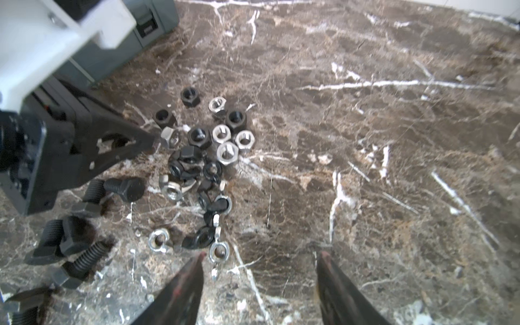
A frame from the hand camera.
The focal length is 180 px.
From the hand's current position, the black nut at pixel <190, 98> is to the left.
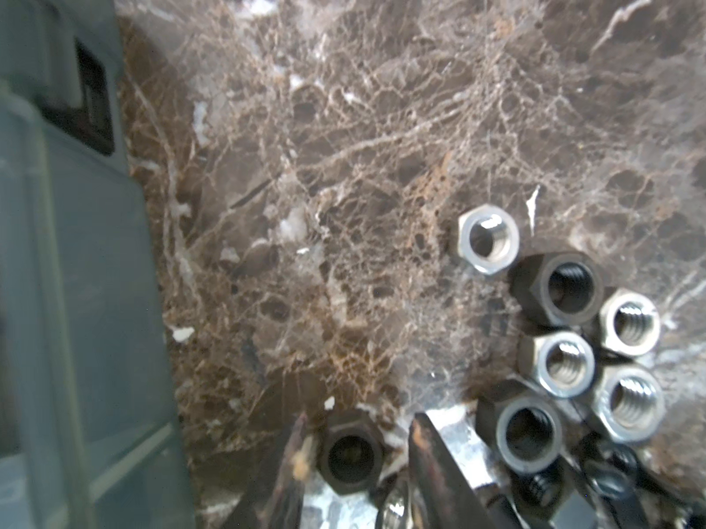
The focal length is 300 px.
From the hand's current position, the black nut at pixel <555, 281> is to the right.
